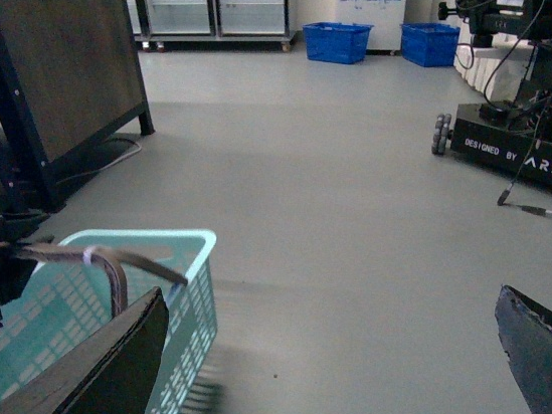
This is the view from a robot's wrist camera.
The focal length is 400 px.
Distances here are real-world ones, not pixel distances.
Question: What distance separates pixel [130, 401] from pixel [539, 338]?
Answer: Around 8.7 cm.

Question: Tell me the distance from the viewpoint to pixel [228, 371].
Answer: Its depth is about 72.2 cm.

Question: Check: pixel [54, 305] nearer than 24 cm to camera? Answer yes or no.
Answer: no

